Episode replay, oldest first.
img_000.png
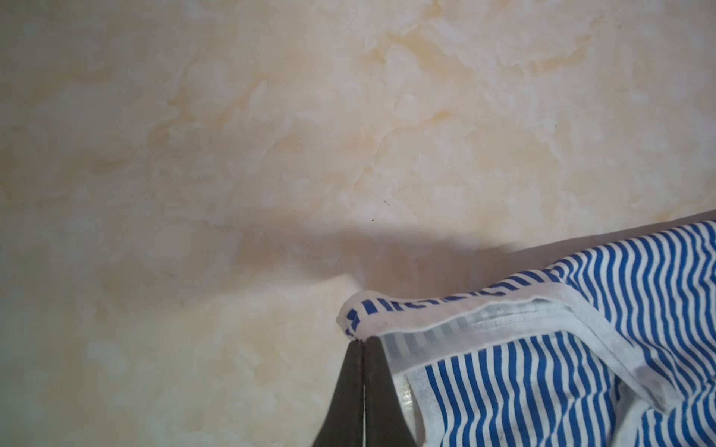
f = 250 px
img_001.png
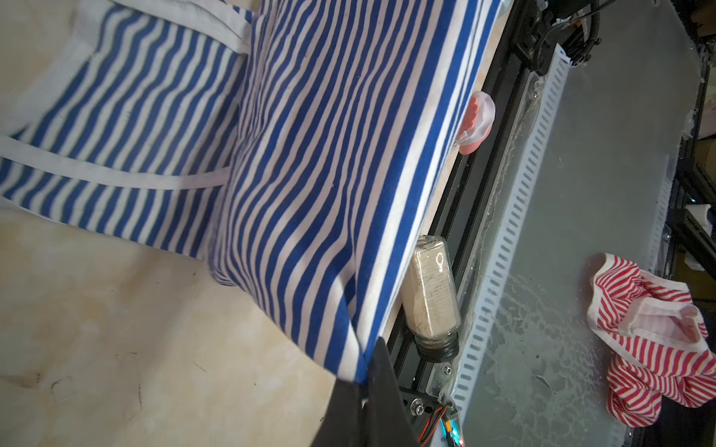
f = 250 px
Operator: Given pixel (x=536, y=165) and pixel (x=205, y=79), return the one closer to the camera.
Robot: pixel (x=205, y=79)
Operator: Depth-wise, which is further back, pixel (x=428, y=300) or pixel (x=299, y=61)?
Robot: pixel (x=428, y=300)
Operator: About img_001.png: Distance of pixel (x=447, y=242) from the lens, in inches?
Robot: approximately 11.3 in
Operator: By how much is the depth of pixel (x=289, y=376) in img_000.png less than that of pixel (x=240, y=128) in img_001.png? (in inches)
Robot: 1.6 in
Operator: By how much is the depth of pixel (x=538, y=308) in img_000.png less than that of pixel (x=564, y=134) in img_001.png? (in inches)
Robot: 8.4 in
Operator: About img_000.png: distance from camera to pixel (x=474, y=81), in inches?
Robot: approximately 6.9 in
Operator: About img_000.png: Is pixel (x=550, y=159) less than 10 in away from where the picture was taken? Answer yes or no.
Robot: yes
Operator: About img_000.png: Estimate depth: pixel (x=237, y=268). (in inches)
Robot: approximately 6.1 in
